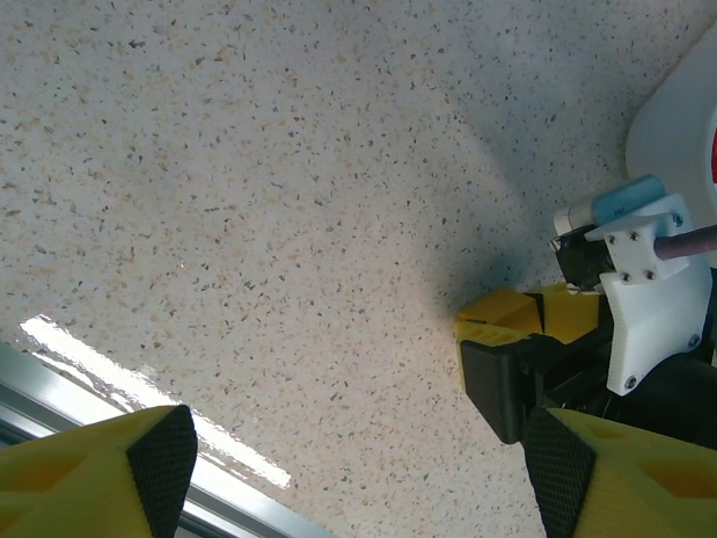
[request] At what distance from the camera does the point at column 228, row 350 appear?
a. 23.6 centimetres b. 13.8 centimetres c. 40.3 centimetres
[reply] a
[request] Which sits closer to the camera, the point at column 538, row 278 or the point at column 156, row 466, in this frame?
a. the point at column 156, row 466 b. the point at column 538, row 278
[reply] a
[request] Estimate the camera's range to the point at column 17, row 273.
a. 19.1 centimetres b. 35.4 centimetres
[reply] a
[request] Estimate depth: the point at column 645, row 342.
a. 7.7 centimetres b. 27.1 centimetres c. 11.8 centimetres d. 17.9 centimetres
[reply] d
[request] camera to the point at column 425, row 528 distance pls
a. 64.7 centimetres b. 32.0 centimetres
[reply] b
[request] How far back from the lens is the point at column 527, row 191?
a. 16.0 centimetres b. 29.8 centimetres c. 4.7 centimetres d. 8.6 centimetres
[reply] b
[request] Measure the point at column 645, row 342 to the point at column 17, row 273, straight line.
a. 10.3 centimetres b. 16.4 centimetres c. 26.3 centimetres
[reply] c
